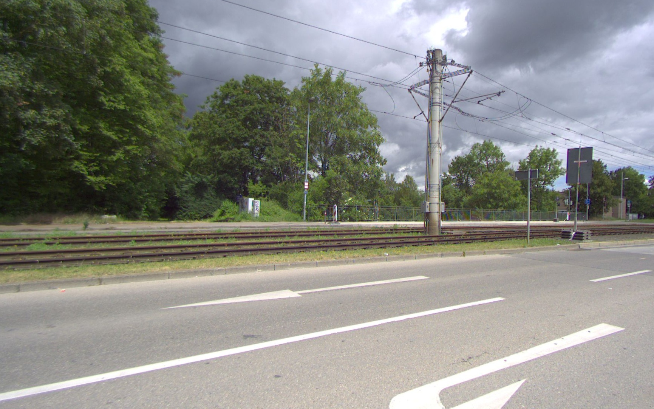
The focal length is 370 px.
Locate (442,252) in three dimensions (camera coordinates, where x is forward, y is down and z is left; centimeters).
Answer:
(1049, 131, -330)

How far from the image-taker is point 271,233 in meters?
15.5

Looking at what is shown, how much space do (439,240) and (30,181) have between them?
814 inches

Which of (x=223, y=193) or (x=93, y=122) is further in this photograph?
(x=223, y=193)

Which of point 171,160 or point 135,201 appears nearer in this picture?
point 135,201

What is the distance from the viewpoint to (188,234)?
13995 mm

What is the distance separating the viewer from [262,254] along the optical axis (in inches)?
379

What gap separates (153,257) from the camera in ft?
29.0

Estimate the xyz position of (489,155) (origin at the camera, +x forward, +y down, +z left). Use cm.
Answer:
(5396, -700, -2403)

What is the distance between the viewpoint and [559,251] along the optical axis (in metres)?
12.2

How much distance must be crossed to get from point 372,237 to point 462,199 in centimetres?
3936

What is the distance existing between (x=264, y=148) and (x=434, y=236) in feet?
88.8

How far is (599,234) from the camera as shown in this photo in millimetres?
18280

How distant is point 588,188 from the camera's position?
58388mm

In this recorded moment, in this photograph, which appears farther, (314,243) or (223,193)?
(223,193)

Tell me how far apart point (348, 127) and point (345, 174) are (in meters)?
3.84

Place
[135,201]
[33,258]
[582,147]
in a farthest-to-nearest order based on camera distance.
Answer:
[135,201] > [582,147] > [33,258]

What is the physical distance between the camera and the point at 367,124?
107 feet

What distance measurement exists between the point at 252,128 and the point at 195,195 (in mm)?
10212

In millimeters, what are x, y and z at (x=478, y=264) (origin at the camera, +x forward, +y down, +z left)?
(9180, 1433, -3798)

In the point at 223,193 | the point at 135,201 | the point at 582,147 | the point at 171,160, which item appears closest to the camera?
the point at 582,147

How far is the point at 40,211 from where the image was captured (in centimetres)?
2002

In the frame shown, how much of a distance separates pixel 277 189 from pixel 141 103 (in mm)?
12791
